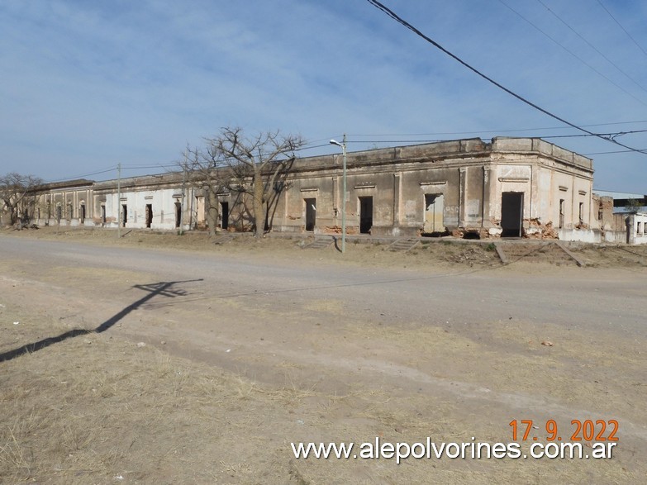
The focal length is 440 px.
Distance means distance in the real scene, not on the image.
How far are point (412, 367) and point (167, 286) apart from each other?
827 cm

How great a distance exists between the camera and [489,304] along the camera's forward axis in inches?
368

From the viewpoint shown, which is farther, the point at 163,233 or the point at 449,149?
the point at 163,233

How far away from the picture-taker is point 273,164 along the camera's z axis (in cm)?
3089

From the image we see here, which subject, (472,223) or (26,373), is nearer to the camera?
(26,373)

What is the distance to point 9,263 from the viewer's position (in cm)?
1672

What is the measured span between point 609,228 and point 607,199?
206 cm

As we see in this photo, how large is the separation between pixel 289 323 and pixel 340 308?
1529 millimetres

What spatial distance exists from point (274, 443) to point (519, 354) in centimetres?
391

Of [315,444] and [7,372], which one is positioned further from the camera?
[7,372]

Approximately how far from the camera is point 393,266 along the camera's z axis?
730 inches

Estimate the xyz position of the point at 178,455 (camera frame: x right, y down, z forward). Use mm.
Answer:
(-1044, 1539, 3172)

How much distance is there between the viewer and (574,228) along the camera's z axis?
2497 cm

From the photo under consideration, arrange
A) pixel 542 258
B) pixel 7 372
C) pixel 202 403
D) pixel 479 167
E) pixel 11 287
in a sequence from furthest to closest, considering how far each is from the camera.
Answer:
1. pixel 479 167
2. pixel 542 258
3. pixel 11 287
4. pixel 7 372
5. pixel 202 403

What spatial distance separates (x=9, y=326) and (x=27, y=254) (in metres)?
15.7

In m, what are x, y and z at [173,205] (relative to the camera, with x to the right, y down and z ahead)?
(-13.27, -3.30, 39.00)

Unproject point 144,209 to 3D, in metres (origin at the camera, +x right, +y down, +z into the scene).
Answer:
(-17.17, -3.17, 42.09)

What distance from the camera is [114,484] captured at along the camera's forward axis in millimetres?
2805

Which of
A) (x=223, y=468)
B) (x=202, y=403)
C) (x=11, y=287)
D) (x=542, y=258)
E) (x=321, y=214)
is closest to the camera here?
(x=223, y=468)

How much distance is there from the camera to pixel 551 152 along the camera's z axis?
22625 millimetres

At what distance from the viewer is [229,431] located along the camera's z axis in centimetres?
358

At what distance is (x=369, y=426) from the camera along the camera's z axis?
150 inches

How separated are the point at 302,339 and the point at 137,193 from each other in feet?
133
